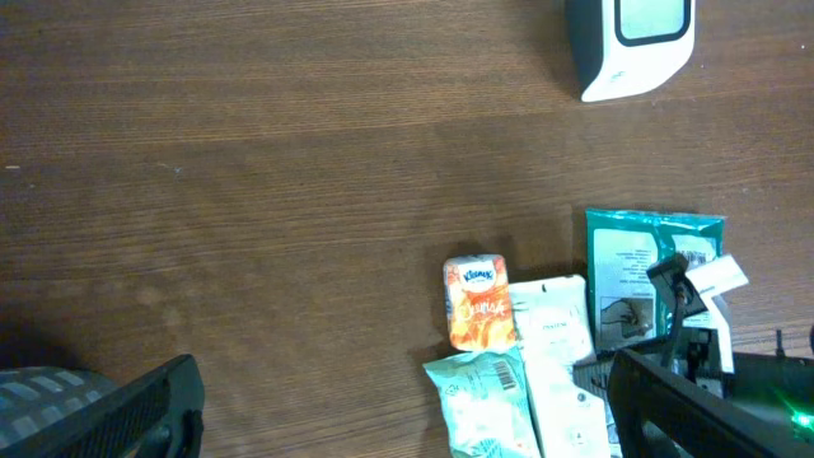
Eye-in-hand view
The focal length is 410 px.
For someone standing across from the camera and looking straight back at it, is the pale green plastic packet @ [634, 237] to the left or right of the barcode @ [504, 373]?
left
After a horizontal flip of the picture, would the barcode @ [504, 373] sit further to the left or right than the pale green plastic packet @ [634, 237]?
right
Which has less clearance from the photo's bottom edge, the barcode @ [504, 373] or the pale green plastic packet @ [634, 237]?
the barcode
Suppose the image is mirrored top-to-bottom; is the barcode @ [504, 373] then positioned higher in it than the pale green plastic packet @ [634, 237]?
yes
